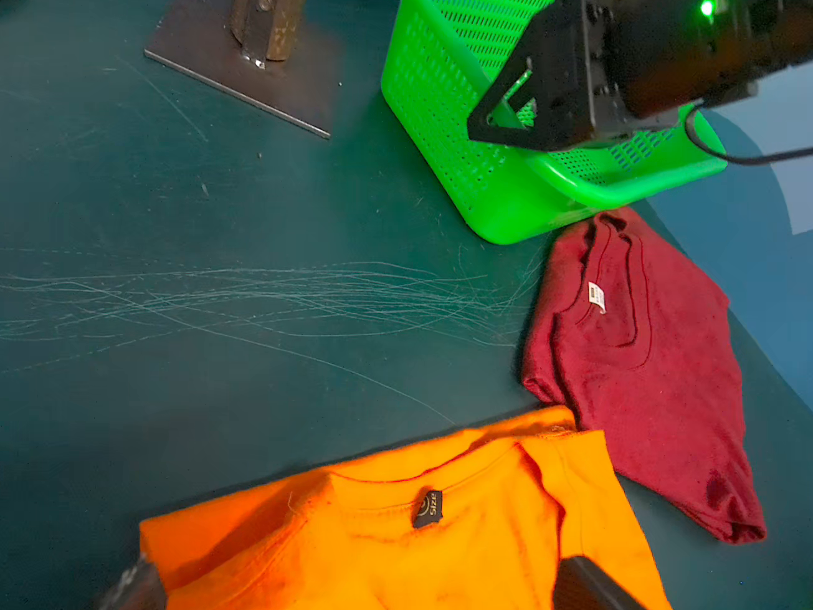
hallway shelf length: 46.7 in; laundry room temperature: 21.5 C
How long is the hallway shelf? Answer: 46.7 in
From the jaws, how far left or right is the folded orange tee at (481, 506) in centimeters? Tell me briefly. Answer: 6.7cm right.
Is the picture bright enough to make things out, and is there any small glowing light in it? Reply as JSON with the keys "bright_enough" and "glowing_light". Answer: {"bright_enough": true, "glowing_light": "green"}
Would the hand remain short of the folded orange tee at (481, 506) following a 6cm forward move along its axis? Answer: Yes.
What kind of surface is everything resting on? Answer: It's a dark teal surface marked with lots of pale scratches.
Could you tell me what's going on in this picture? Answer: An orange shirt and a dark red folded garment lie near a bright green plastic basket, with dark mechanical parts of a robot in view.
